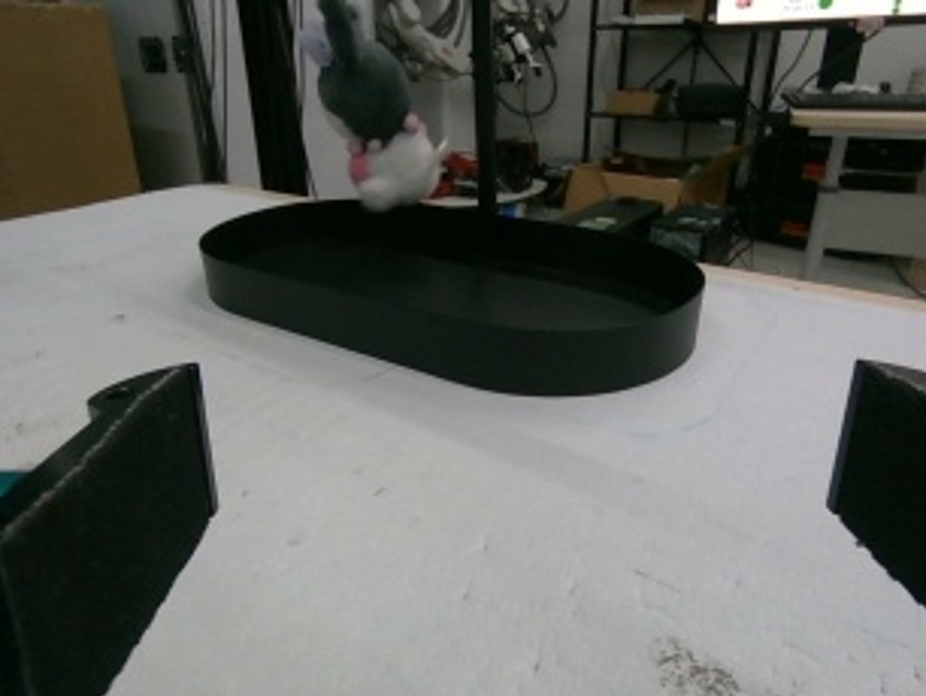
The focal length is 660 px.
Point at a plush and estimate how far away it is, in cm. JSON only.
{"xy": [394, 158], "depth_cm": 41.9}
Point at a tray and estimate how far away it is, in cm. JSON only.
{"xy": [518, 307], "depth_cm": 35.7}
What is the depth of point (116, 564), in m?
0.070
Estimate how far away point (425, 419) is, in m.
0.256
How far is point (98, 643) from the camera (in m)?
0.066
